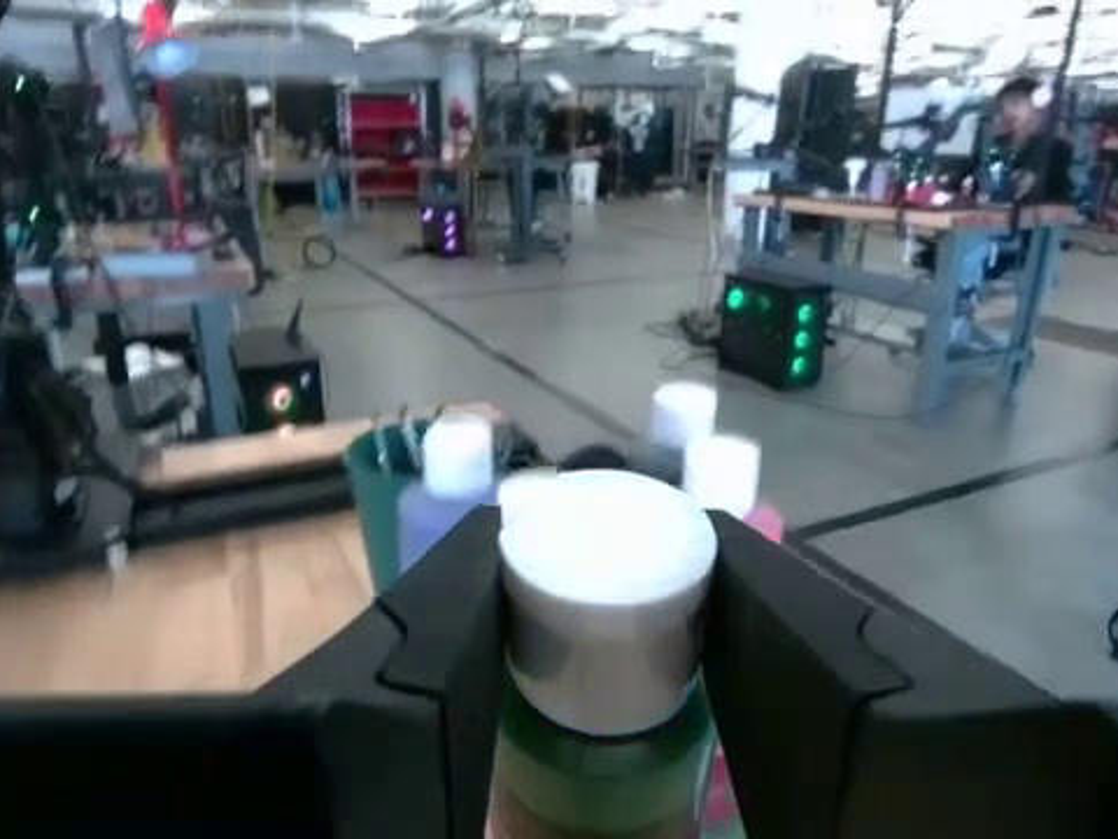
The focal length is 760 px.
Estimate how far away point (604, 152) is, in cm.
593.9
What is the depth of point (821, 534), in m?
2.229
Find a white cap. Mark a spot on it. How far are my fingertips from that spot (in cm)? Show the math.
Where the fingertips would meet: at (608, 543), depth ~ 10.9 cm
White cap: at (720, 457), depth ~ 27.8 cm
Ahead = object depth - fingertip depth = 27.8 - 10.9 = 16.9 cm
Right of the fingertips ~ 5.8 cm
Down from the fingertips ~ -0.3 cm
Distance = sqrt(ahead**2 + right**2 + down**2) = sqrt(16.9**2 + 5.8**2 + (-0.3)**2) = 17.9 cm
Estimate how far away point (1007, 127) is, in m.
3.311
